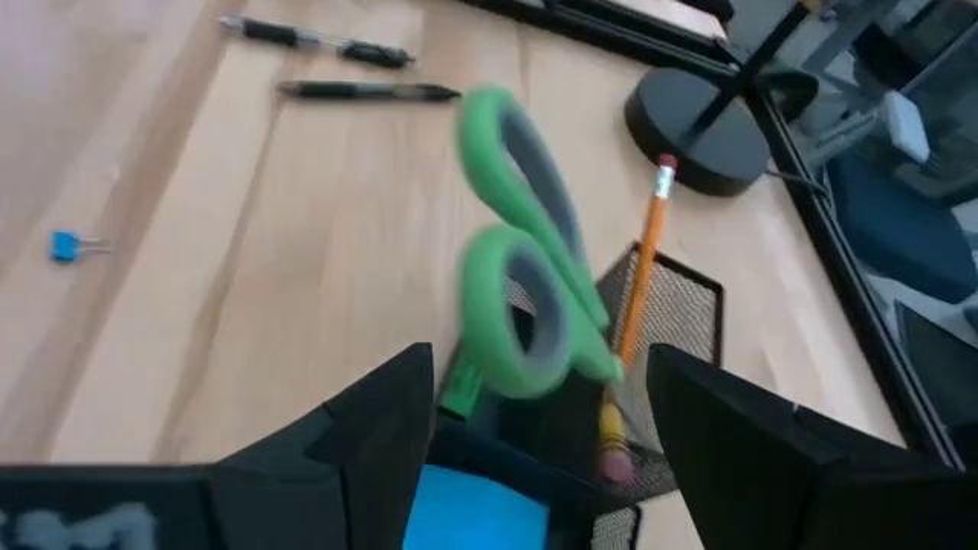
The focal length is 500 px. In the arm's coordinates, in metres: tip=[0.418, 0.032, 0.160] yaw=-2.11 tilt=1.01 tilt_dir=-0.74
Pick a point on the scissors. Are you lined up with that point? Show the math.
Scissors: at (527, 252)
Where the gripper would land if lowered straight down: (406, 507)
Error right in the image ≈ 0.004 m
Error up in the image ≈ 0.041 m
Image right, in the arm's axes = (cos(yaw), sin(yaw)) = (cos(-2.11), sin(-2.11)) = (-0.513, -0.858)
Image up, in the arm's axes = (-sin(yaw), cos(yaw)) = (0.858, -0.513)
Move = error right × image right + error up × image up = 0.004 × (-0.513, -0.858) + 0.041 × (0.858, -0.513) = (0.033, -0.024) m
Goal = tip + move = (0.418, 0.032) + (0.033, -0.024) = (0.451, 0.008) m
Length of the move = √(0.033² + (-0.024)²) = 0.041 m
Lined up (within 0.02 m)? 0.041 ≥ 0.02, so no
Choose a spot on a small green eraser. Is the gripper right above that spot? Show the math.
Small green eraser: at (460, 397)
Where the gripper would land if lowered straight down: (406, 507)
Error right in the image ≈ 0.022 m
Error up in the image ≈ 0.054 m
Image right, in the arm's axes = (cos(yaw), sin(yaw)) = (cos(-2.11), sin(-2.11)) = (-0.513, -0.858)
Image up, in the arm's axes = (-sin(yaw), cos(yaw)) = (0.858, -0.513)
Move = error right × image right + error up × image up = 0.022 × (-0.513, -0.858) + 0.054 × (0.858, -0.513) = (0.035, -0.047) m
Goal = tip + move = (0.418, 0.032) + (0.035, -0.047) = (0.453, -0.015) m
Length of the move = √(0.035² + (-0.047)²) = 0.059 m
Lined up (within 0.02 m)? 0.059 ≥ 0.02, so no
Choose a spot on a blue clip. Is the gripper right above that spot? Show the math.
Blue clip: at (69, 245)
Where the gripper would land if lowered straight down: (406, 507)
Error right in the image ≈ -0.183 m
Error up in the image ≈ 0.106 m
Image right, in the arm's axes = (cos(yaw), sin(yaw)) = (cos(-2.11), sin(-2.11)) = (-0.513, -0.858)
Image up, in the arm's axes = (-sin(yaw), cos(yaw)) = (0.858, -0.513)
Move = error right × image right + error up × image up = -0.183 × (-0.513, -0.858) + 0.106 × (0.858, -0.513) = (0.185, 0.103) m
Goal = tip + move = (0.418, 0.032) + (0.185, 0.103) = (0.603, 0.135) m
Length of the move = √(0.185² + 0.103²) = 0.212 m
Lined up (within 0.02 m)? 0.212 ≥ 0.02, so no
